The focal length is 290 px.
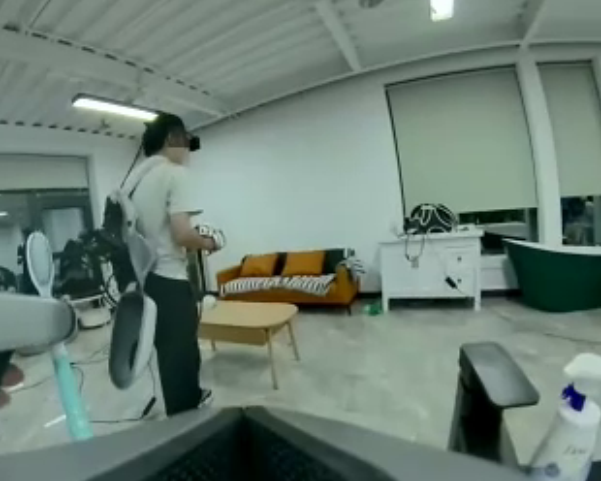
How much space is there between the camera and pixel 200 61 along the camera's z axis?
268.7cm

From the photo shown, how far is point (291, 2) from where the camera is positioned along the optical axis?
2105 mm

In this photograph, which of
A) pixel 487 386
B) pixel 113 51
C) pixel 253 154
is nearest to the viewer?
pixel 487 386

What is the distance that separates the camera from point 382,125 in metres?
3.428

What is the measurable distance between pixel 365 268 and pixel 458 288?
117.1 centimetres

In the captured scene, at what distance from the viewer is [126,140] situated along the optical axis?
4.233 m

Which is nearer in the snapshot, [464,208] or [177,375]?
[177,375]

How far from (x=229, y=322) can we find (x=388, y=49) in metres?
3.240

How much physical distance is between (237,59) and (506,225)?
11.329 feet

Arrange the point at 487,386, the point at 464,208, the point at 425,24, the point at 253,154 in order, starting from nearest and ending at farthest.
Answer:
the point at 487,386 < the point at 425,24 < the point at 464,208 < the point at 253,154

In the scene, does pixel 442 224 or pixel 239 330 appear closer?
pixel 239 330

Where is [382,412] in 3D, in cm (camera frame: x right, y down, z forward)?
(47.7, 91.7, 145.8)

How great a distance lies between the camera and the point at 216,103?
3.601m

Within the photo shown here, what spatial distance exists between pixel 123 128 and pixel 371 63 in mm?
3560

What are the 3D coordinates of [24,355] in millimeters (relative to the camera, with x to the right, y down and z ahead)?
(-2842, 1187, 2085)

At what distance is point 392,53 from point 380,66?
21.6cm

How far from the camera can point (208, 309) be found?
7.149 ft

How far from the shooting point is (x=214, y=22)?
214.6cm

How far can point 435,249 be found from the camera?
2.842 meters

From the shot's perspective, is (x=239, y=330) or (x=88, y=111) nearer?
(x=239, y=330)

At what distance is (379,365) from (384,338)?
48.5cm

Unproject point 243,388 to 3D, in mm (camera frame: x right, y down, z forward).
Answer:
(-356, 986, 1775)

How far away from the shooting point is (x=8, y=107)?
2.167 m
